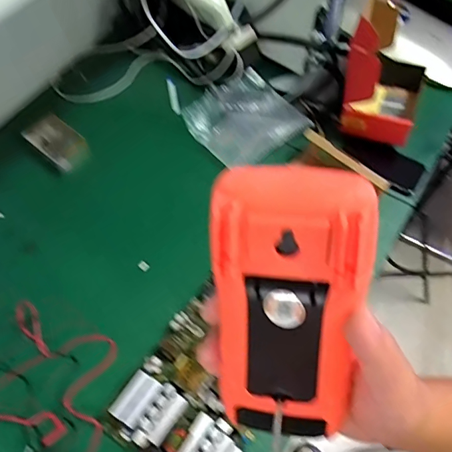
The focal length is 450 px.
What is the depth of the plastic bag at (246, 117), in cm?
90.4
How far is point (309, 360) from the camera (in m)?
0.224
